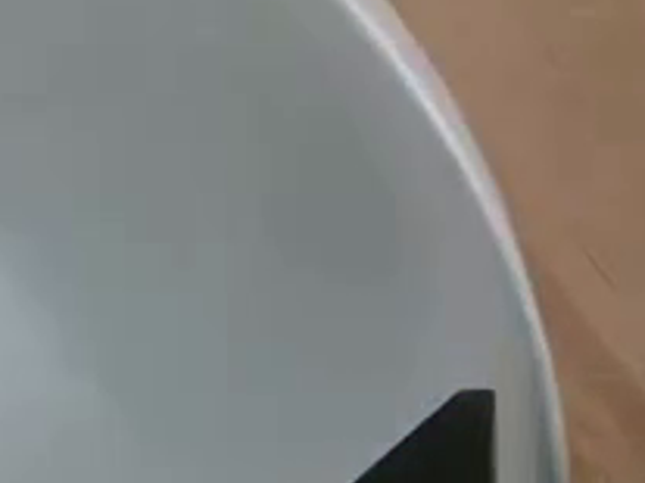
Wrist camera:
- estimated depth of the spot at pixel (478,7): 13.4 centimeters.
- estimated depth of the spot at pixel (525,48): 13.5 centimeters.
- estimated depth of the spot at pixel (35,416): 17.5 centimeters.
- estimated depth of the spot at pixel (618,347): 14.8 centimeters.
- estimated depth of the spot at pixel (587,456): 15.7 centimeters.
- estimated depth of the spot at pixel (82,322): 16.6 centimeters.
